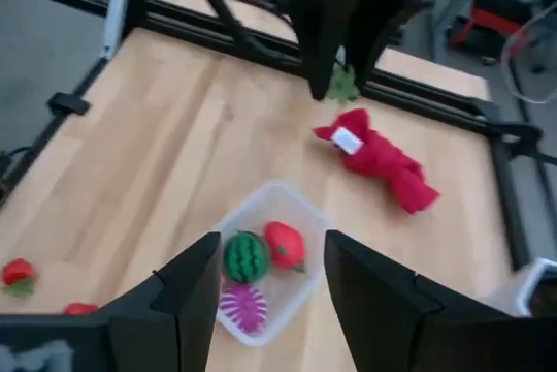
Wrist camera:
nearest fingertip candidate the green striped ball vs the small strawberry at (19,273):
green striped ball
